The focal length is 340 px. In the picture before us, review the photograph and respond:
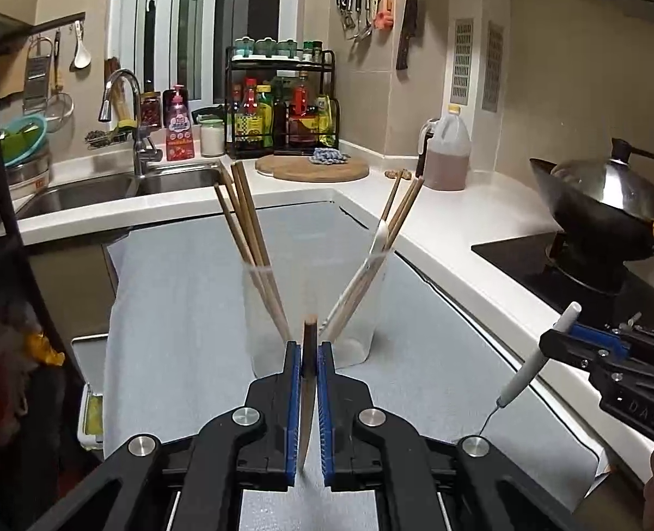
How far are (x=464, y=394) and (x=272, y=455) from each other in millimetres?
351

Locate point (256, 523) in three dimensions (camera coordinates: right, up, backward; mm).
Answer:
(-56, -214, -212)

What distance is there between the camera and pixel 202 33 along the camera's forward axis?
3.366 ft

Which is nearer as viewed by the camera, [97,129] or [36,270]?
[36,270]

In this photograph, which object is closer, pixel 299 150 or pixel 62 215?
pixel 62 215

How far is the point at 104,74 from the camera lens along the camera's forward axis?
87.3 cm

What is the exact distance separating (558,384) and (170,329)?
20.16 inches

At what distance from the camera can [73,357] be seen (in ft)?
2.366

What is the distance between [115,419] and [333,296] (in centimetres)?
27.4

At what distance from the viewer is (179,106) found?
1.014 m

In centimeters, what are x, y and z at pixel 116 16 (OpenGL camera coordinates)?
(-80.0, 97.8, -82.7)

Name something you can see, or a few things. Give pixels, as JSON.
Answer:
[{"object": "single wooden chopstick", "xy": [306, 387]}]

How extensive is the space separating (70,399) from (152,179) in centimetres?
74.0

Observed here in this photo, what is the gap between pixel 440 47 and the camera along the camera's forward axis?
2.820 ft

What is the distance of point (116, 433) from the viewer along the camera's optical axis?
0.266m

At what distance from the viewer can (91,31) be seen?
29.72 inches

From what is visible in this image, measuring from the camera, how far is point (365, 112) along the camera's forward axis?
3.360ft

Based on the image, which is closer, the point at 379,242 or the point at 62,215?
the point at 379,242
